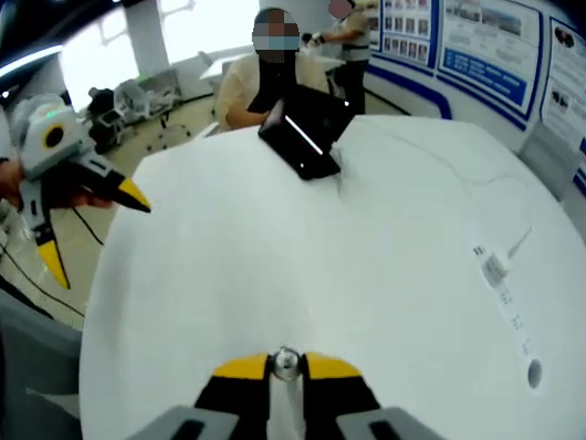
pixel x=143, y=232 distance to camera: 0.32 metres.
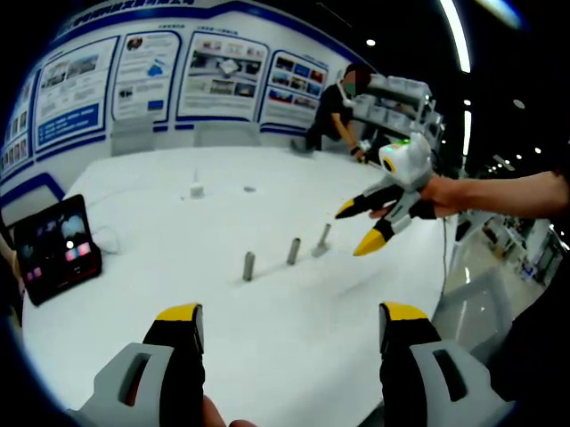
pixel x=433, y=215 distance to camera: 0.25 metres.
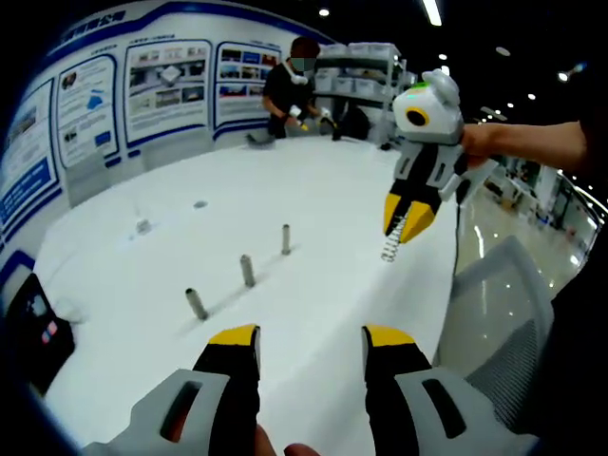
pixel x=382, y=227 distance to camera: 0.46 metres.
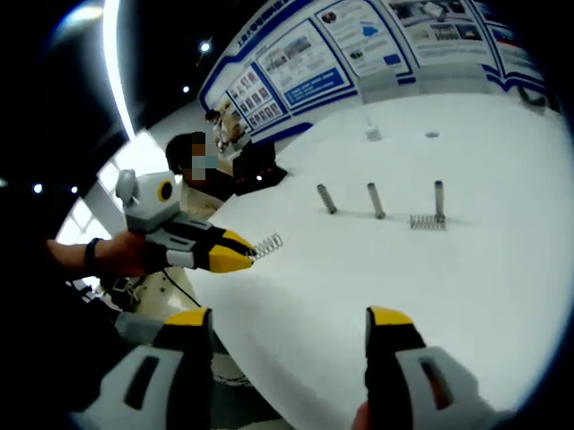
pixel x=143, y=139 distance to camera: 2.95 metres.
